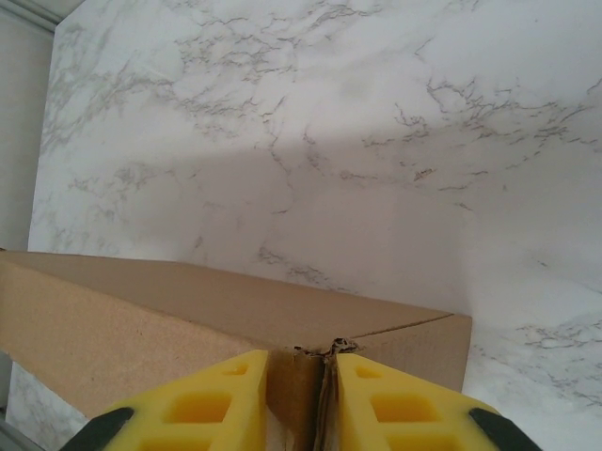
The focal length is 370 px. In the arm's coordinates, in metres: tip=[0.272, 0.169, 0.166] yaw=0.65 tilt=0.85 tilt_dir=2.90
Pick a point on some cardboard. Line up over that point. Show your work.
Cardboard: pixel (105, 329)
Spot straight below the gripper: (303, 371)
Error right in the picture ~ -0.096 m
Error up in the picture ~ 0.006 m
Picture right, in the arm's axes = (cos(yaw), sin(yaw)) = (cos(0.65), sin(0.65)) = (0.796, 0.605)
Picture up, in the arm's axes = (-sin(yaw), cos(yaw)) = (-0.605, 0.796)
Move = error right * picture right + error up * picture up = -0.096 * (0.796, 0.605) + 0.006 * (-0.605, 0.796) = (-0.080, -0.053) m
Goal = tip + move = (0.272, 0.169) + (-0.080, -0.053) = (0.192, 0.116) m
Length of the move = sqrt((-0.080)**2 + (-0.053)**2) = 0.096 m
Lined up before moving (within 0.02 m)? 0.096 >= 0.02, so no
